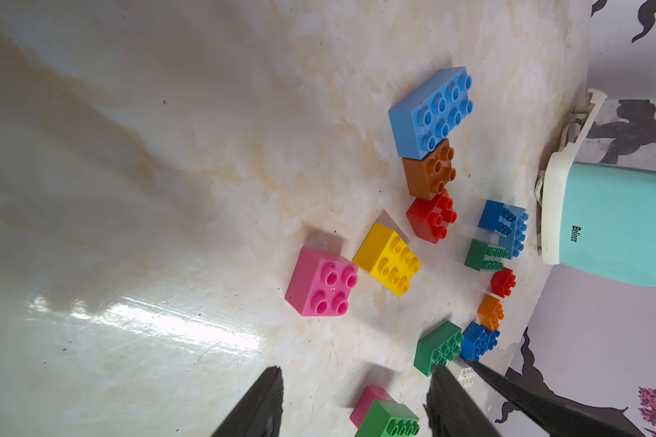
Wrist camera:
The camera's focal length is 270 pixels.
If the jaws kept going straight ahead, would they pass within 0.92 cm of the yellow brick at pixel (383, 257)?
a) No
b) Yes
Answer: a) No
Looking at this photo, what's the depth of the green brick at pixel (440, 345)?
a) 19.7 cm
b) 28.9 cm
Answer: b) 28.9 cm
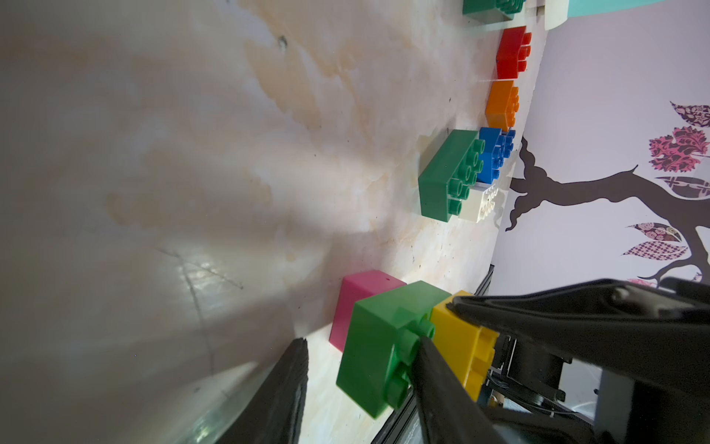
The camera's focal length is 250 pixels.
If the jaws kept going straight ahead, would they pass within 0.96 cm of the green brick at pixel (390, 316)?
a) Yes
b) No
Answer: b) No
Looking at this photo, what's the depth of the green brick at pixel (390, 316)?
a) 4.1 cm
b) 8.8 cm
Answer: b) 8.8 cm
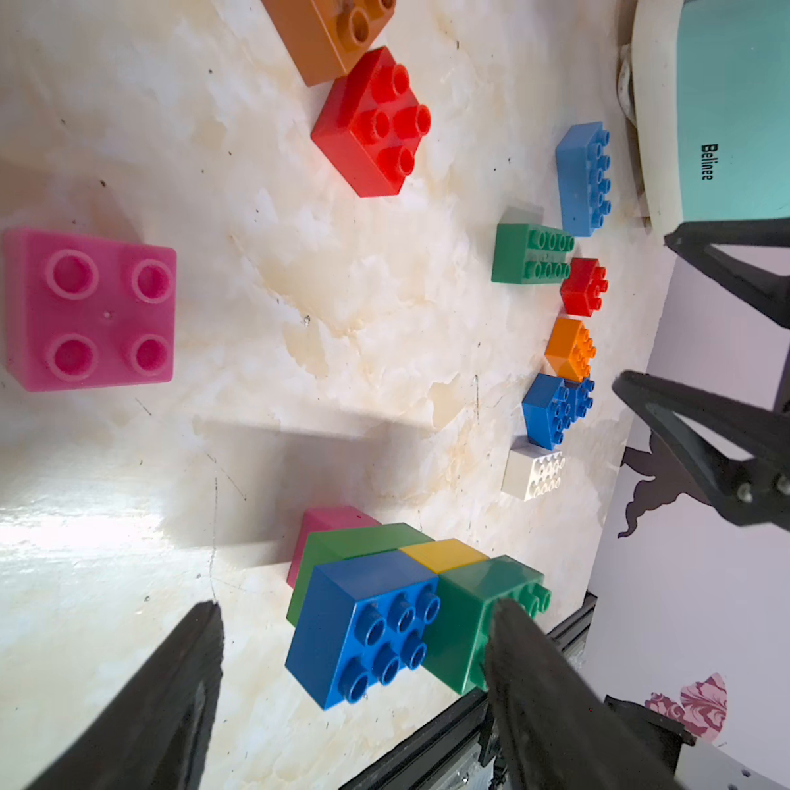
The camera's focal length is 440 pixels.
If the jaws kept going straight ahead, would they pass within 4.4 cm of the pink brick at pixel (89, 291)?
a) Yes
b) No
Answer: b) No
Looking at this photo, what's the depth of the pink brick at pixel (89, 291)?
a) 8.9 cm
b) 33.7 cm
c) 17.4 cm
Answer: a) 8.9 cm
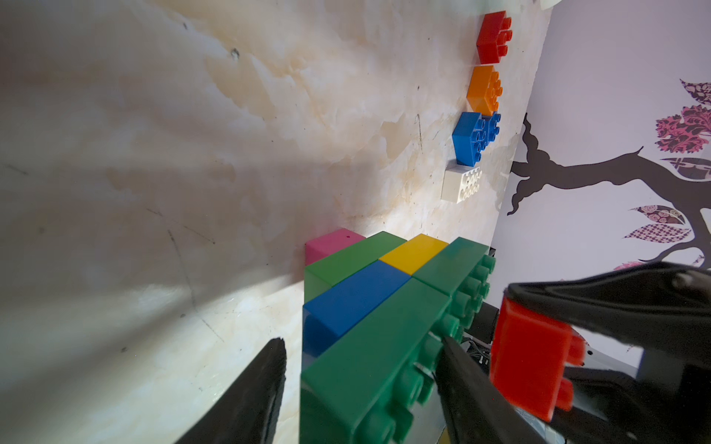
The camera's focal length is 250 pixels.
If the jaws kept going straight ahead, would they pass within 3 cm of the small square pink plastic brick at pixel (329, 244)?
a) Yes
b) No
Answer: a) Yes
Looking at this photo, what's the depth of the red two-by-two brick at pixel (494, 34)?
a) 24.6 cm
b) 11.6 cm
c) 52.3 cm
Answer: a) 24.6 cm
